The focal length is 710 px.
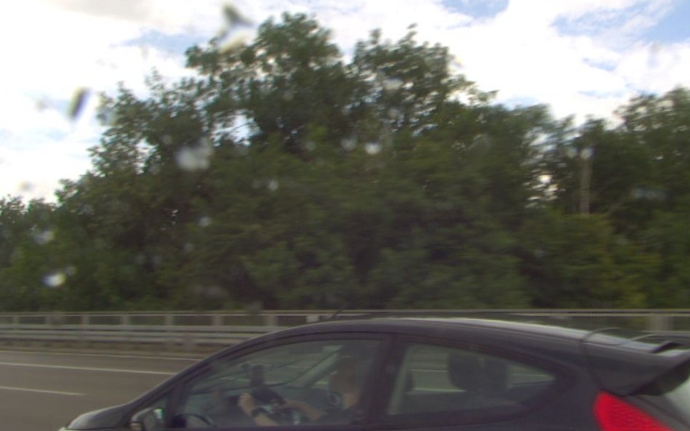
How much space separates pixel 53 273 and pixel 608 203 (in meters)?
26.2

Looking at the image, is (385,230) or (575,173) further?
(575,173)

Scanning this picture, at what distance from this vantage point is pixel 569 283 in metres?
26.2

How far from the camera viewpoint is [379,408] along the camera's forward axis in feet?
9.06

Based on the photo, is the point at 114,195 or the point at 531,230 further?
the point at 114,195

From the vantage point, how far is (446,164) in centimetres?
2935

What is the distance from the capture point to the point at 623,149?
34.3 m

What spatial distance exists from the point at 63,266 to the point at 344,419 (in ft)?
110

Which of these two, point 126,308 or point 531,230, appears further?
point 126,308

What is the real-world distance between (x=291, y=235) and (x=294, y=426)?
25.7m

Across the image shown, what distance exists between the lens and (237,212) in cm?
2767

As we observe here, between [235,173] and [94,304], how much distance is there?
29.3 ft

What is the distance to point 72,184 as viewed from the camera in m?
41.2

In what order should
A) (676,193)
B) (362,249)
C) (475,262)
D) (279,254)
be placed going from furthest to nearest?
1. (676,193)
2. (362,249)
3. (279,254)
4. (475,262)

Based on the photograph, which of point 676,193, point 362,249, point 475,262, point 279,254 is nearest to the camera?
point 475,262

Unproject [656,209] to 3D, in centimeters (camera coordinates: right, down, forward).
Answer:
(1738, -32, 3952)

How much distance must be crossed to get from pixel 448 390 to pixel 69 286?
3109 cm

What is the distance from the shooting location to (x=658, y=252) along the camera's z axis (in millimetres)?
32362

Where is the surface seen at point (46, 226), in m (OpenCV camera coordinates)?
(-15.90, 0.62, 38.84)

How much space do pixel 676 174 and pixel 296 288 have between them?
2335cm

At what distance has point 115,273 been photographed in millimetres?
31684

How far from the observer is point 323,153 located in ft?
87.4

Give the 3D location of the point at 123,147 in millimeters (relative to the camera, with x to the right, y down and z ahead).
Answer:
(-11619, -3333, 38710)
